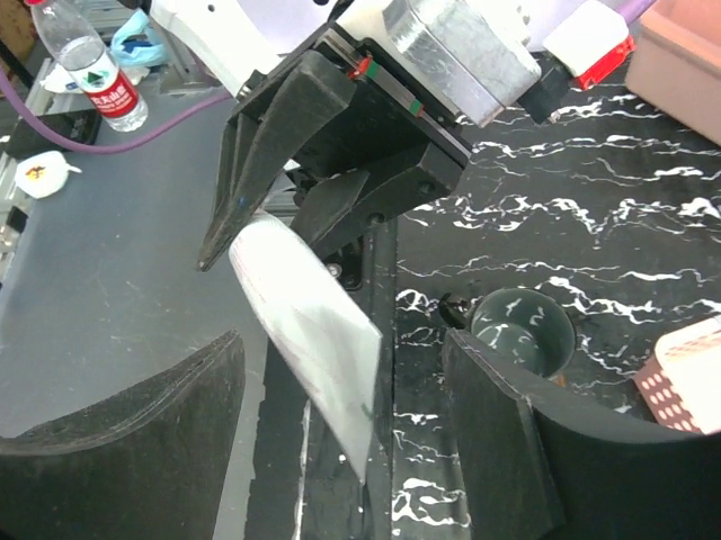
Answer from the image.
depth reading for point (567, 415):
7.7cm
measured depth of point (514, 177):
62.6cm
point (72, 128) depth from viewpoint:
74.1cm
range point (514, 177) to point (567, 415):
59.0cm
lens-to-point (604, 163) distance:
62.0cm
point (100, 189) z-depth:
70.1cm
